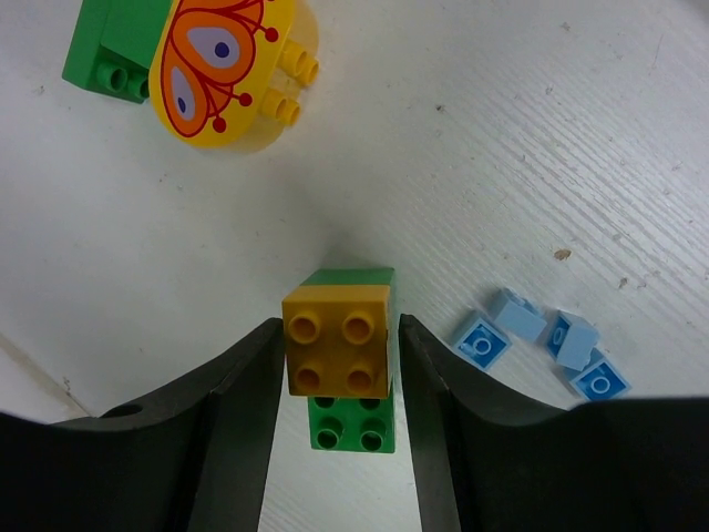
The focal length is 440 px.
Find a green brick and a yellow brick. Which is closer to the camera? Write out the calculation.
Green brick: at (358, 426), depth ≈ 14.9 cm
Yellow brick: at (336, 326), depth ≈ 12.9 cm
Compare the depths: 12.9 < 14.9
Answer: yellow brick
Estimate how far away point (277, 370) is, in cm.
13.7
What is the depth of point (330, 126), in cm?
16.5
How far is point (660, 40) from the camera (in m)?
0.14
